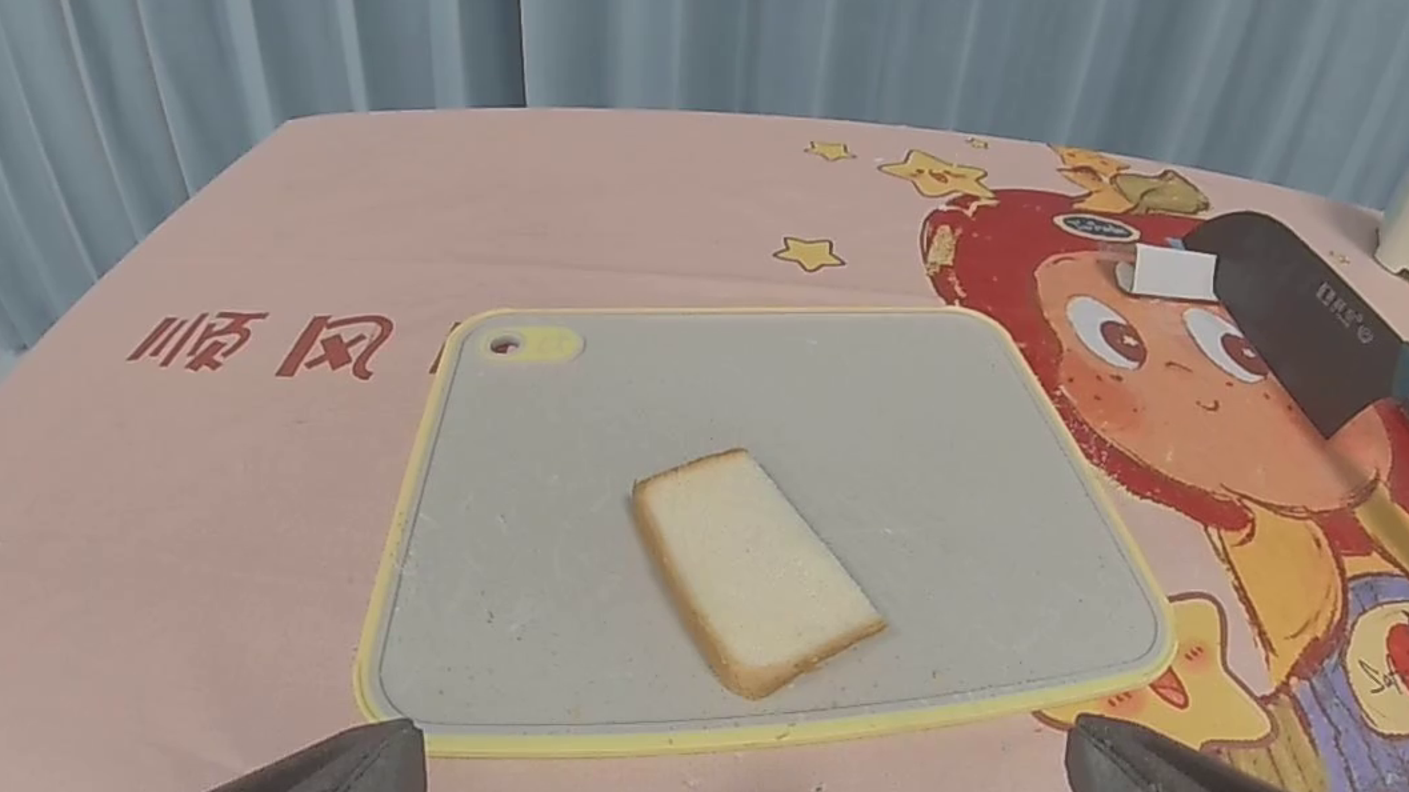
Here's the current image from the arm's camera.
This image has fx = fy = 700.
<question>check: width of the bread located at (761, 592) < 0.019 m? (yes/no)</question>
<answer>No</answer>
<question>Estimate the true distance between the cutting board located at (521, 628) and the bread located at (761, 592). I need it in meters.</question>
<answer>Around 0.072 m</answer>
